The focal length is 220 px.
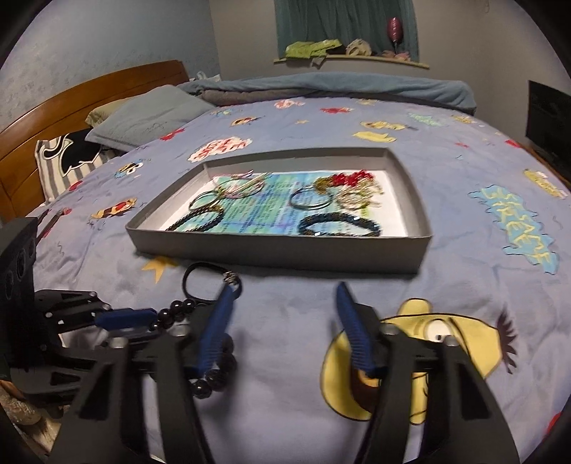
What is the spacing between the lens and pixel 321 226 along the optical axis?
7.98 inches

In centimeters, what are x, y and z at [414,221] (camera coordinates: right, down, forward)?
(11.0, -1.1, 15.9)

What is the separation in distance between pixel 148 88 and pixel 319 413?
5.942 ft

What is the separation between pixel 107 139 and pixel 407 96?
1.465 metres

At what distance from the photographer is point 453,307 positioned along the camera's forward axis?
4.48 inches

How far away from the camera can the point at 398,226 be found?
7.16 inches

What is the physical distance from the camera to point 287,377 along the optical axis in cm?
11.8

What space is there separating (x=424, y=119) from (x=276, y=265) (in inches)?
29.60

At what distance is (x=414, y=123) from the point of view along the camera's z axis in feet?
1.687

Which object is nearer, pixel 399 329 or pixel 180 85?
pixel 399 329

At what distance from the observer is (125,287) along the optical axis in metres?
0.194

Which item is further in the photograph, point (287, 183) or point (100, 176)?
point (100, 176)

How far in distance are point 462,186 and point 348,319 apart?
0.282 meters

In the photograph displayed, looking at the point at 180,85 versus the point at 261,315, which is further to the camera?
the point at 180,85

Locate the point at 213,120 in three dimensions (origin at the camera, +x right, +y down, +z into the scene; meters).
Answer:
(-0.295, -0.488, 0.820)

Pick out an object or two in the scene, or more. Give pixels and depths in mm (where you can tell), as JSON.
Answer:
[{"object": "hair tie", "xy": [193, 271]}, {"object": "tray", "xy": [286, 250], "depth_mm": 155}, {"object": "wooden headboard", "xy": [89, 93]}]

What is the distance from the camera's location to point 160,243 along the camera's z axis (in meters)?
0.194

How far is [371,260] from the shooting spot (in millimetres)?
142
